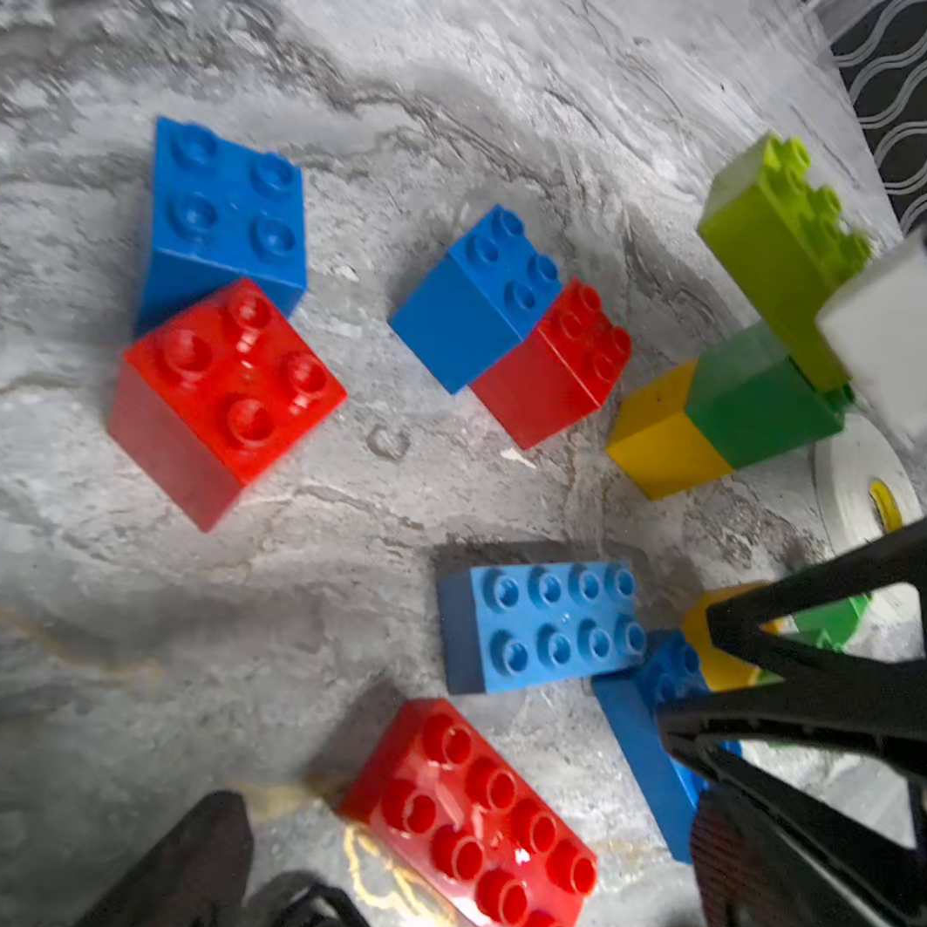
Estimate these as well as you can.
To approach the blue square brick seen at x=469, y=314 from the side away from the yellow brick seen at x=661, y=448, do I come in from the right or left, in the camera view?
Answer: left
Is a leftward move in the image the correct choice for getting from the blue square brick seen at x=469, y=314 to the yellow brick seen at x=661, y=448?
Answer: no
Rotate this image 180 degrees: would the lime brick seen at x=772, y=230 then appear lower than the yellow brick seen at x=661, y=448?
Answer: yes
Scanning this image right to left, as in Arabic, would you reach the lime brick seen at x=772, y=230 before or after the centre?
Answer: before
